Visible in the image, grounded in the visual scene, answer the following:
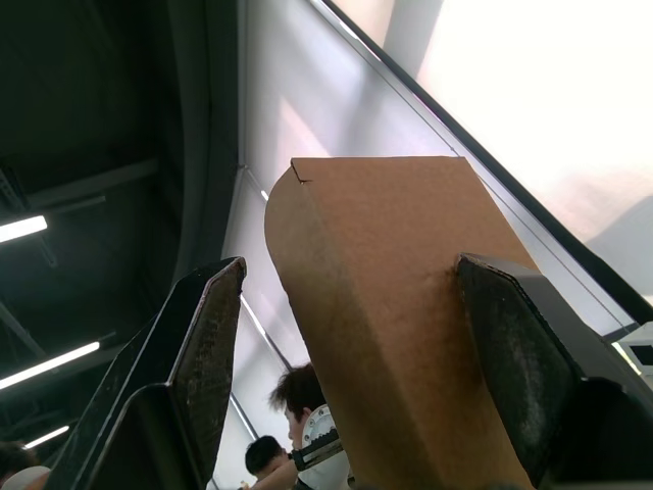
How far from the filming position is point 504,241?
0.405ft

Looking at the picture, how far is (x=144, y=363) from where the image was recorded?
6.3cm

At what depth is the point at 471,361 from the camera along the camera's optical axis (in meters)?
0.09

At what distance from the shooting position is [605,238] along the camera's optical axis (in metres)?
0.88

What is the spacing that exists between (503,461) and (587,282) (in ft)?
3.38

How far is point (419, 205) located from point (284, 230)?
1.59 inches

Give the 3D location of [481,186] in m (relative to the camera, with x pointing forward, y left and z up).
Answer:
(0.137, -0.053, 0.020)

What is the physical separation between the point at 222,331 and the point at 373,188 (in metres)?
0.06

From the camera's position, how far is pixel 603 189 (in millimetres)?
836

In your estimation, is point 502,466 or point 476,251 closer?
point 502,466

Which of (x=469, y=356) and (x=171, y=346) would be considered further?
(x=469, y=356)

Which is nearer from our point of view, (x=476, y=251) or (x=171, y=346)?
(x=171, y=346)

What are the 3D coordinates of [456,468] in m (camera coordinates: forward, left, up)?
(0.077, -0.025, -0.043)

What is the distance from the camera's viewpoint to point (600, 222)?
34.21 inches

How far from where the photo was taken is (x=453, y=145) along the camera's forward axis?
3.625 feet

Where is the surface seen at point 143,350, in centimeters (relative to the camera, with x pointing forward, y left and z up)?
(6.6, 3.1, -1.8)

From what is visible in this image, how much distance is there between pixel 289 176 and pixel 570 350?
80 millimetres

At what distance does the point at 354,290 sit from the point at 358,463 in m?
0.04

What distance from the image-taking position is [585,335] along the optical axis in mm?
64

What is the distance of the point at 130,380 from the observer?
61mm

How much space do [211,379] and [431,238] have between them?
0.222 ft
